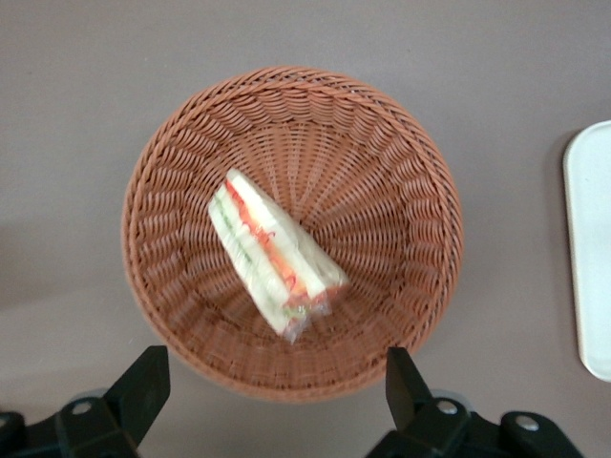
### If the round reddish-brown wicker basket located at 401,172 were slid sideways to the nearer side edge of the photo, which edge would it reach, right or left?
Options: left | right
right

### Suppose a robot drags the cream tray located at 592,258 a little to the left. Relative to the image, is that away from the centre or toward the centre?
Options: toward the centre | away from the centre
toward the centre

### Poking the cream tray located at 592,258 so it moves toward the image's vertical centre line: right or left side?
Options: left | right
right

